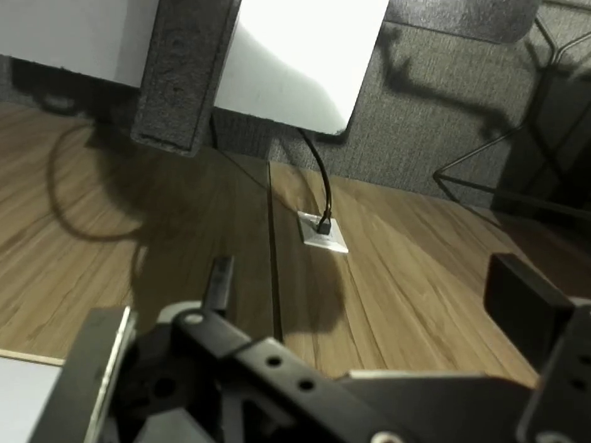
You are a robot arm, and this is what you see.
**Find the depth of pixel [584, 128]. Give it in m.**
Approximately 1.287 m.

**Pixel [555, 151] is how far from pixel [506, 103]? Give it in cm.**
Approximately 20.8 cm.

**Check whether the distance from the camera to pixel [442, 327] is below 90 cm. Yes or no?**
Yes.

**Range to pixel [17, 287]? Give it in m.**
Approximately 0.486 m.

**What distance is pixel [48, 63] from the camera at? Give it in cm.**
Approximately 32.2 cm.

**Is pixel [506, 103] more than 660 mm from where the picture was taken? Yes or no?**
Yes.

